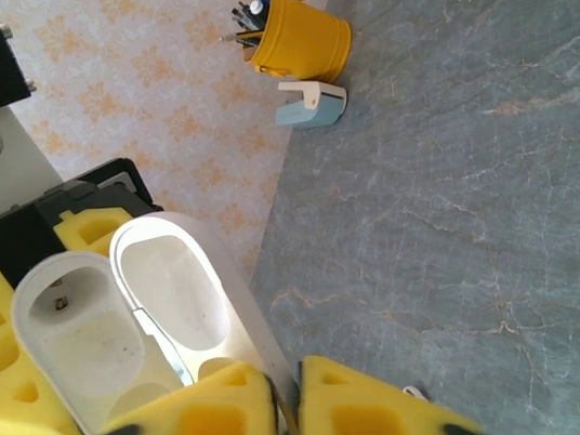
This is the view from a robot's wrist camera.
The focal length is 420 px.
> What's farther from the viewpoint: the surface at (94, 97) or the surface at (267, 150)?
Of the surface at (94, 97) and the surface at (267, 150), the one with the larger depth is the surface at (267, 150).
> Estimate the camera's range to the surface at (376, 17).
Along the camera's viewing axis, the surface at (376, 17) is 50.2 cm out.
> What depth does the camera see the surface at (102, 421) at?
The z-distance from the camera to the surface at (102, 421) is 8.6 cm.
